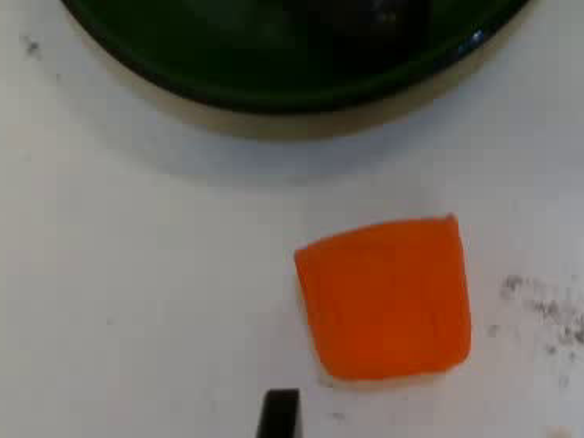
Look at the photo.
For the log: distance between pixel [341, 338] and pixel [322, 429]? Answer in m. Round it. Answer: 0.05
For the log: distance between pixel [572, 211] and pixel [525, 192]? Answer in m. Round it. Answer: 0.02
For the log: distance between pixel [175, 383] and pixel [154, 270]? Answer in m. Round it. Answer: 0.04
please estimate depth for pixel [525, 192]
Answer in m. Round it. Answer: 0.34
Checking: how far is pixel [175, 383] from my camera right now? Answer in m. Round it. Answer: 0.36
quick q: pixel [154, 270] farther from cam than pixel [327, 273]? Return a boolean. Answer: True
